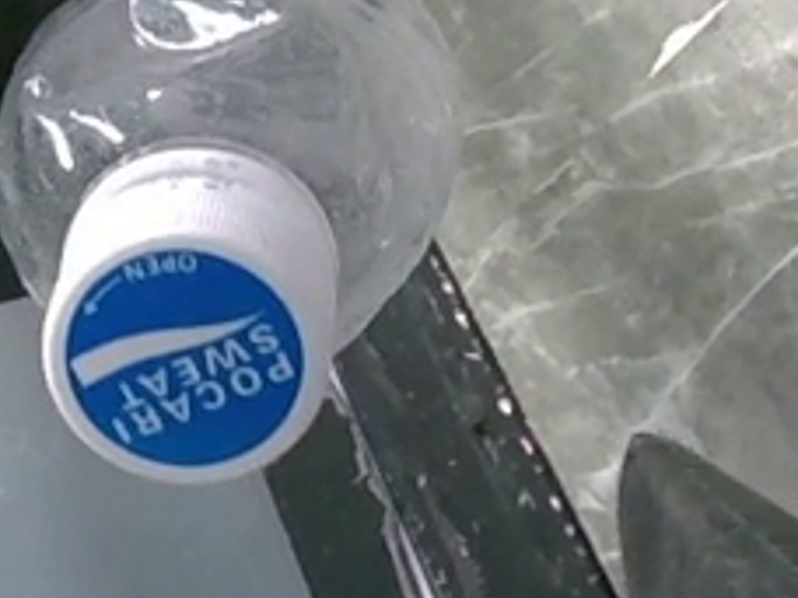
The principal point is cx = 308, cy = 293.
Tell me the x, y and z of the bottle as seen from the camera, in inches, with x right, y down, z forward. (-0.7, -0.4, 5.6)
